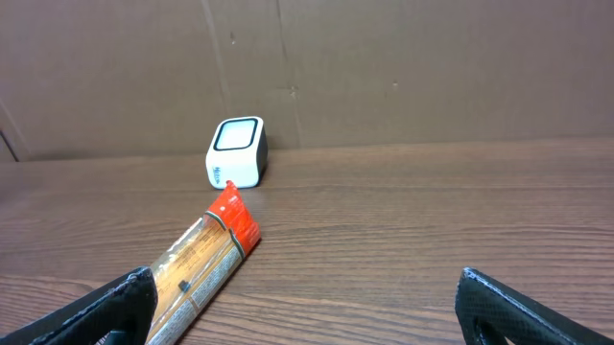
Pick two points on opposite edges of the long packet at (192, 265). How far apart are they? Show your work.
Actual span: about 6.4 cm
Edge pixels: (170, 247), (219, 287)
Apparent span = sqrt((219 - 170)^2 + (287 - 247)^2) = 63 px
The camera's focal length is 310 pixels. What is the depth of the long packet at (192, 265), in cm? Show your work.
Distance = focal length * actual span / apparent span = 310 * 6.4 / 63 = 31.5 cm
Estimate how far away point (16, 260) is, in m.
0.440
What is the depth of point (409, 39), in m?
0.530
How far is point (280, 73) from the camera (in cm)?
60.5
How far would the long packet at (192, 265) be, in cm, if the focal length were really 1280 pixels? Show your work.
Distance = focal length * actual span / apparent span = 1280 * 6.4 / 63 = 130.0 cm
